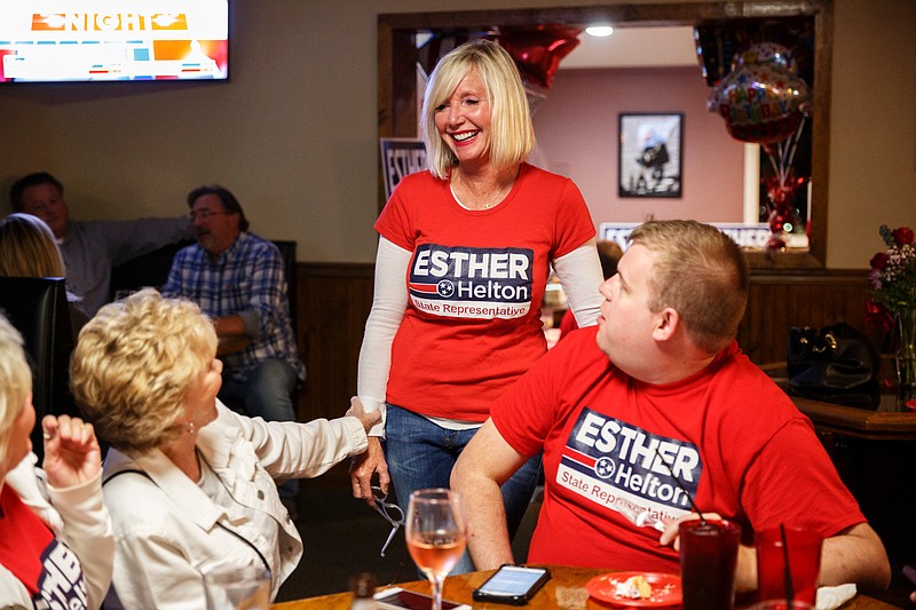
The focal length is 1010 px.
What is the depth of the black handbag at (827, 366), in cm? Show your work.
Edge pixels: (787, 366), (879, 366)
Real size ≈ 29.2 cm
Size in the image = 879 − 787 = 92 px
Distance from the camera = focal length × real size / size in the image = 1010 × 29.2 / 92 = 320.6 cm
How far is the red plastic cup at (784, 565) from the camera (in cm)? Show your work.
Edge pixels: (788, 526), (789, 605)
Real size ≈ 10.2 cm
Size in the image = √((789 − 788)² + (605 − 526)²) = 79 px
Distance from the camera = focal length × real size / size in the image = 1010 × 10.2 / 79 = 130.4 cm
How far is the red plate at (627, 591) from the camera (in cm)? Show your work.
Edge pixels: (585, 589), (682, 593)
Real size ≈ 14.2 cm
Size in the image = √((682 − 585)² + (593 − 589)²) = 97 px
Distance from the camera = focal length × real size / size in the image = 1010 × 14.2 / 97 = 147.9 cm
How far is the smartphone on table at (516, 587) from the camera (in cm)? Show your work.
Edge pixels: (473, 599), (549, 571)
Real size ≈ 12.1 cm
Size in the image = √((549 − 473)² + (599 − 571)²) = 81 px
Distance from the camera = focal length × real size / size in the image = 1010 × 12.1 / 81 = 150.9 cm
